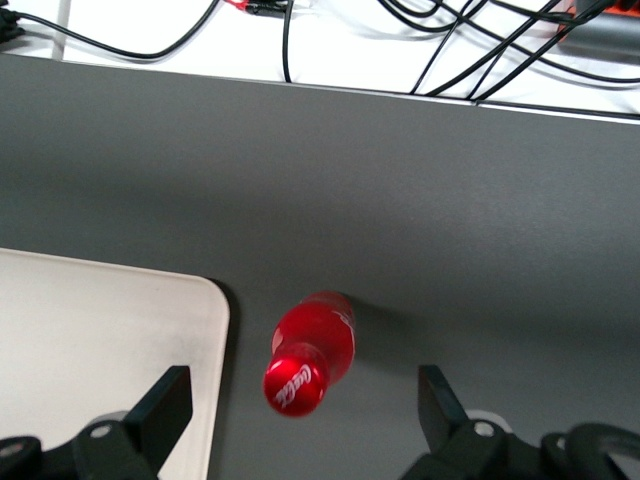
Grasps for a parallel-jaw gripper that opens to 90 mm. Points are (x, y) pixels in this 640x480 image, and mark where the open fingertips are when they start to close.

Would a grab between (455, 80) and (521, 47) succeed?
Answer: No

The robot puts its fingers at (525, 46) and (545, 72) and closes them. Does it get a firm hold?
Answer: Yes

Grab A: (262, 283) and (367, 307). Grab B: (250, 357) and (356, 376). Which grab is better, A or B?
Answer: B

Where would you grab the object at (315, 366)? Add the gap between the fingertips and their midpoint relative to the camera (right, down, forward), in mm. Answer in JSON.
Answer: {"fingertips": [[255, 346], [349, 385]], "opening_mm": 50, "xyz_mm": [-11, 62, 191]}

